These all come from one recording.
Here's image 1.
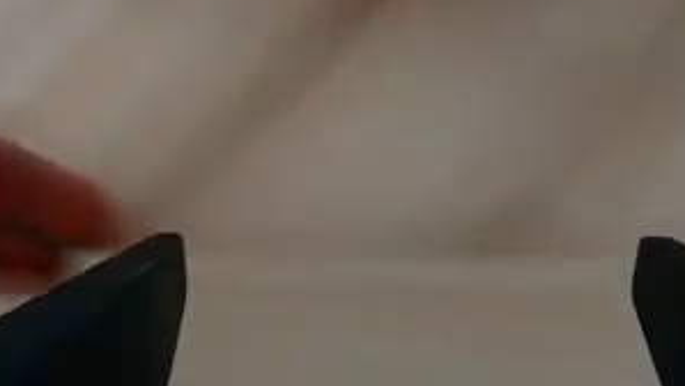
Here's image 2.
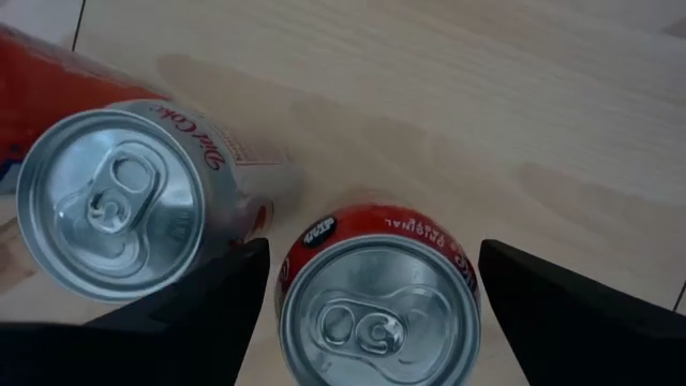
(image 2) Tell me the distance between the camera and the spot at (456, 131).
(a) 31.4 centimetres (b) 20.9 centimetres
(b)
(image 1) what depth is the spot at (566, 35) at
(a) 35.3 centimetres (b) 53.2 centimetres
(a)
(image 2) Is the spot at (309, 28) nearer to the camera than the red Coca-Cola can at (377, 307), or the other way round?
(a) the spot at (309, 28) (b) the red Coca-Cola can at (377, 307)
(b)
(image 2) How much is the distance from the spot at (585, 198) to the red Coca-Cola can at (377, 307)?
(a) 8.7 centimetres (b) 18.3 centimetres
(b)
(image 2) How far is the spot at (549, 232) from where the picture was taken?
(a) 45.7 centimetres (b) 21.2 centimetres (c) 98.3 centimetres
(b)
